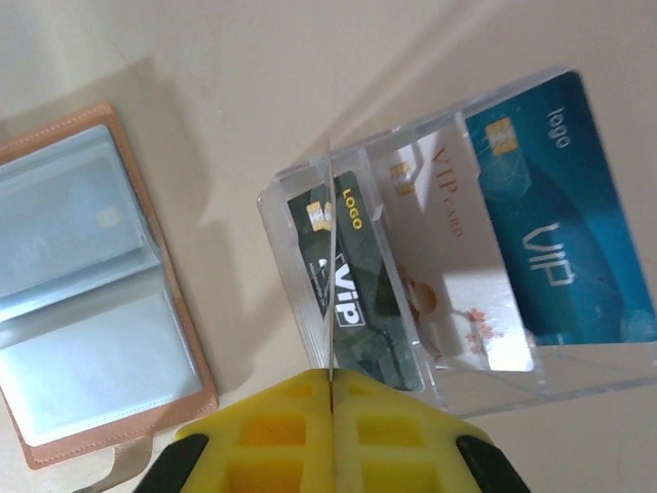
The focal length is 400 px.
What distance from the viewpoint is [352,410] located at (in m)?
0.071

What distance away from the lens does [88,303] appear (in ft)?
0.626

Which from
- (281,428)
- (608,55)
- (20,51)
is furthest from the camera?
(20,51)

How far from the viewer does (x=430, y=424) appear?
2.62 inches

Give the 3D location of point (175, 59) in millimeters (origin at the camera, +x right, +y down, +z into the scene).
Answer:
(-73, -90, 193)

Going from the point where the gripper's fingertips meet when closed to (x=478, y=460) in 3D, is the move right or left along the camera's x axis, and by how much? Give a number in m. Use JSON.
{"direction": "right", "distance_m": 0.020}

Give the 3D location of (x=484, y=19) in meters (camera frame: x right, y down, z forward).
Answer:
(0.071, -0.103, 0.181)

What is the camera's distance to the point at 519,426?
18.8cm

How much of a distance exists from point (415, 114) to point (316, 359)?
124 millimetres

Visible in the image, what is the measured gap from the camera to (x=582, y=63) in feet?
0.585

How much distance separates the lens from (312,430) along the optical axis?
0.212ft

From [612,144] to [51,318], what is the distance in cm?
27.3

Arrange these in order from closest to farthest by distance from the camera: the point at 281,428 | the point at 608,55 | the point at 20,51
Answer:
the point at 281,428
the point at 608,55
the point at 20,51

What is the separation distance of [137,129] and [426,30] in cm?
14.5

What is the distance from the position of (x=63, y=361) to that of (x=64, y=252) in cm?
5.2

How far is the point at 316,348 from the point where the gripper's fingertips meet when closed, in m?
0.100

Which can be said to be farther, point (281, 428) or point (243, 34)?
point (243, 34)

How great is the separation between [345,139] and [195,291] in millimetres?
103

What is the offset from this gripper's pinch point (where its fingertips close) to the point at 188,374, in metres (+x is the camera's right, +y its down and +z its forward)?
(-0.067, 0.027, 0.096)

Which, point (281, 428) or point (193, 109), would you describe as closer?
point (281, 428)

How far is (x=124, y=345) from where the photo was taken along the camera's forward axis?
0.622ft

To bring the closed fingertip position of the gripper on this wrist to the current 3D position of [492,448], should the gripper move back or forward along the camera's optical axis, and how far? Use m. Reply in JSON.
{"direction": "back", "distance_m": 0.034}

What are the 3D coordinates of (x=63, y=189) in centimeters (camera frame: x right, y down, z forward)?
(-12.4, -2.7, 18.9)

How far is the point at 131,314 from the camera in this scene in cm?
18.9

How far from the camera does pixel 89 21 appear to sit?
195mm

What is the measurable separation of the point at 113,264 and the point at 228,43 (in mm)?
118
